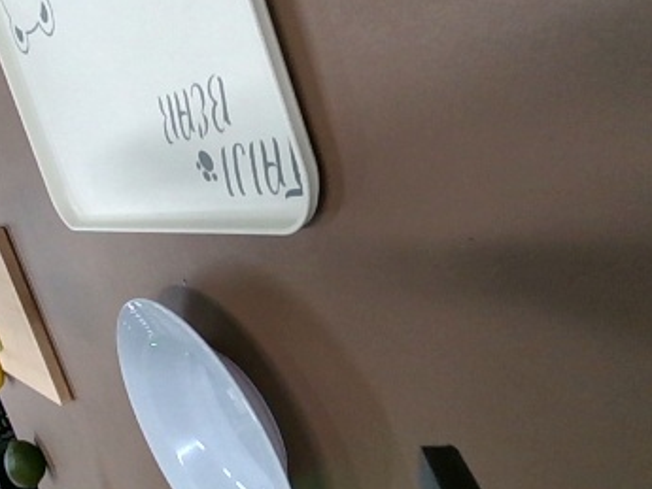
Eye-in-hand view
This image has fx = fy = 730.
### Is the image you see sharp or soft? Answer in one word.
Soft

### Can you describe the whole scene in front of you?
I see a brown surface with a cream tray that has grey lettering and a cartoon print, and a shiny white dish below it. At the left edge there is part of a light wooden board and a round dark green object. A small dark piece pokes in at the bottom edge, probably part of my gripper.

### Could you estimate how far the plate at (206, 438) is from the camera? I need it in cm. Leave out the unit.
56.4

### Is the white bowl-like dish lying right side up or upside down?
It is right side up, with its open side showing.

